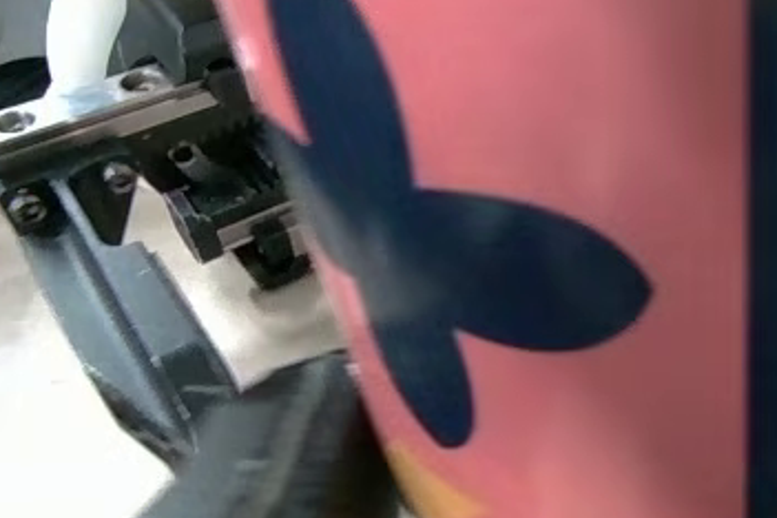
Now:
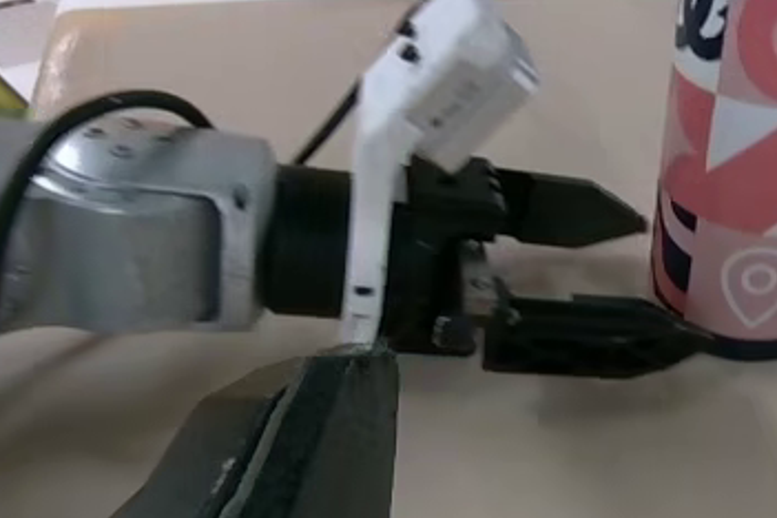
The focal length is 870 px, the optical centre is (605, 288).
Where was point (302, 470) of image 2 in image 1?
on the gripper
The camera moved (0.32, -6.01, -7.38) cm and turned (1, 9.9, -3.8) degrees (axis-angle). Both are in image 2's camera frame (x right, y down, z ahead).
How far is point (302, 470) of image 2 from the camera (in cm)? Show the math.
In image 1: it moves with the camera, so can't triangulate
Depth by eye ≈ 6.8 cm
